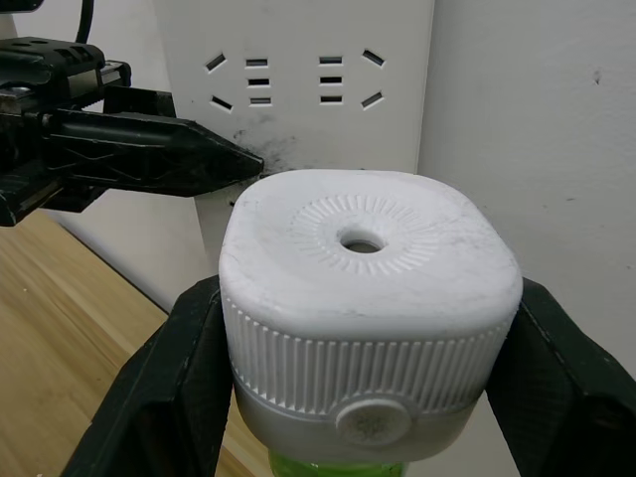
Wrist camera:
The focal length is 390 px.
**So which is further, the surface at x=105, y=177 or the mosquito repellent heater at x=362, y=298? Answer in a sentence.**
It's the surface at x=105, y=177.

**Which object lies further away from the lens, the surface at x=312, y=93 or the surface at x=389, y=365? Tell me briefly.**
Looks like the surface at x=312, y=93.

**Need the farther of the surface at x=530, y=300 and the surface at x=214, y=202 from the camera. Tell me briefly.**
Farther: the surface at x=214, y=202

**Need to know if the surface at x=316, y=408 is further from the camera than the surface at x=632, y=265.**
No

